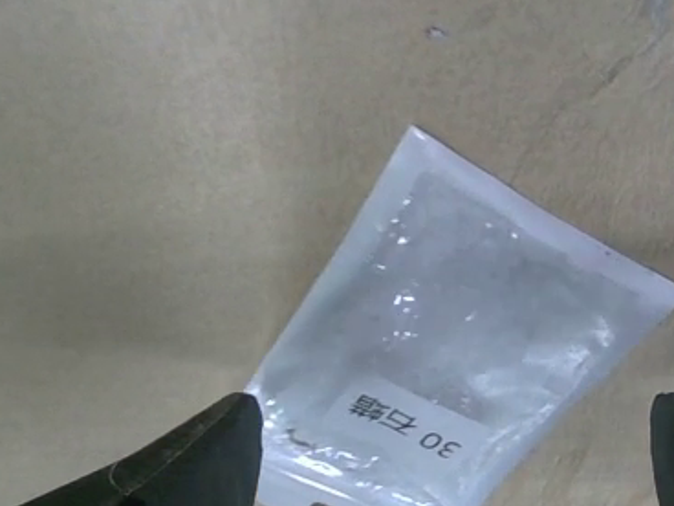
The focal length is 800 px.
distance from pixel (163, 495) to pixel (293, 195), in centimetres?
Roughly 5.9 centimetres.
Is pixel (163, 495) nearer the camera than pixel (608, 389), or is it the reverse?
The closer one is pixel (163, 495).
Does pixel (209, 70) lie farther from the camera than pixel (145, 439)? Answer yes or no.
No.
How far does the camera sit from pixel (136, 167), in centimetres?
That's 14.5 centimetres.
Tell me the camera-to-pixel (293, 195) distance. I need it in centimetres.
Looks like 14.2 centimetres.
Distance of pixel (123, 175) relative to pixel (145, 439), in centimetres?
Just about 6.3 centimetres.
